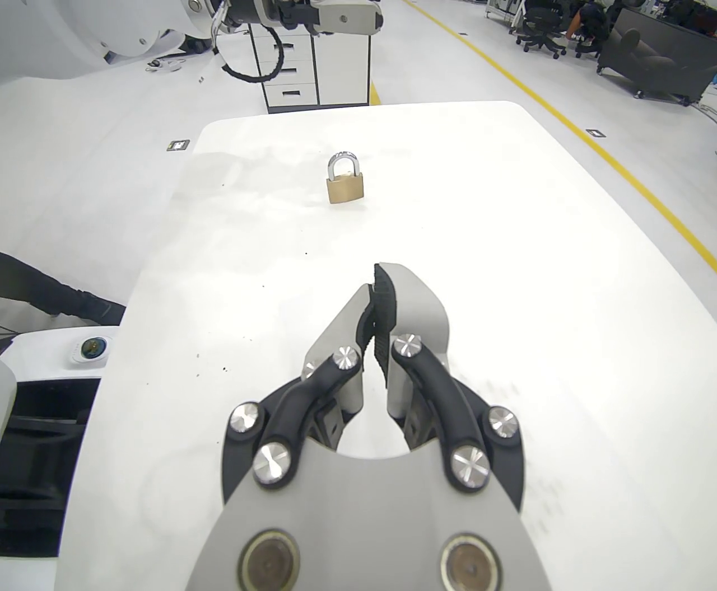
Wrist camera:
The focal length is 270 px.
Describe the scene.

A grey and black gripper reaches over a white table with rounded corners, where a small padlock stands. Behind the table are white drawers, part of a robot arm and a pale floor with a yellow line. Office chairs and a dark sofa are in the background, and part of someone's leg shows at the left.

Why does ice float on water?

Ice is less dense than liquid water because water expands as it freezes.

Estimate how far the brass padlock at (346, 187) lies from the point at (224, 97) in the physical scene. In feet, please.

9.9

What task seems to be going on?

The robot seems to be getting ready to reach for the padlock on the table.

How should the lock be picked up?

Close the jaws on opposite sides of its body, then lift it straight up.

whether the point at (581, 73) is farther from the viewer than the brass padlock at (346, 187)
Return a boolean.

True

